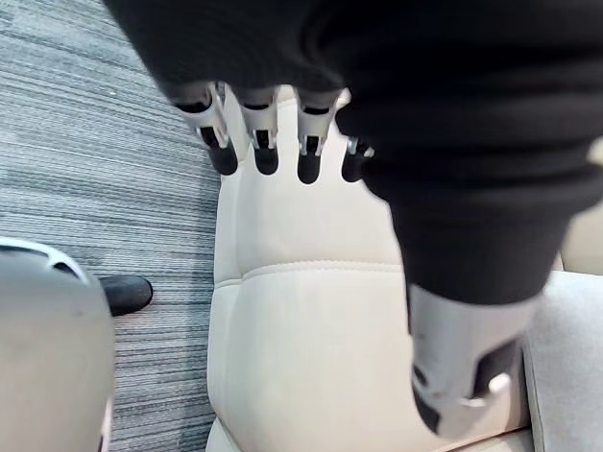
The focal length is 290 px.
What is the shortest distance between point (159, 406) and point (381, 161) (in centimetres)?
62.6

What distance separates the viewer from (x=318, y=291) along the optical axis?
0.27 metres

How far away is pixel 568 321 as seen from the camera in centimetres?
33.4

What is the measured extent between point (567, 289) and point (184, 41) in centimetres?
46.4

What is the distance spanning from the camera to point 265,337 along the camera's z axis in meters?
0.27

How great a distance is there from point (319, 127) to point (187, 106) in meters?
0.06

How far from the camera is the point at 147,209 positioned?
57.6cm

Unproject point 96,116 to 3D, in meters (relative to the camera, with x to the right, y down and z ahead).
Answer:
(-0.397, -0.211, 0.576)

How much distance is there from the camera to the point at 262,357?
26.3 cm

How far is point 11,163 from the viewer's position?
498mm

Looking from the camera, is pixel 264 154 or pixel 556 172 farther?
pixel 264 154

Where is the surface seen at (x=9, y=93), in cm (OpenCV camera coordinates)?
(-51.6, -23.4, 52.0)

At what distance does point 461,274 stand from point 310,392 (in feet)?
0.76

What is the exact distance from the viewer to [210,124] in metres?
0.12

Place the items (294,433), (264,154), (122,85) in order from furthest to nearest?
(122,85) → (294,433) → (264,154)

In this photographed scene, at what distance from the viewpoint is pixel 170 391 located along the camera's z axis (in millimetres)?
525

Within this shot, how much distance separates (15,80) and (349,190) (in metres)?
0.65

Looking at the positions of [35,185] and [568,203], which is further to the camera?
[35,185]

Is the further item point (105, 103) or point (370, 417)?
point (105, 103)

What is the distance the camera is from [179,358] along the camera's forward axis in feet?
1.78

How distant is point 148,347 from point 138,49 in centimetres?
57.7

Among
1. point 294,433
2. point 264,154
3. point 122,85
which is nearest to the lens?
point 264,154

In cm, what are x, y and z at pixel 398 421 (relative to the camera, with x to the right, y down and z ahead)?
(8.9, 18.0, 25.8)
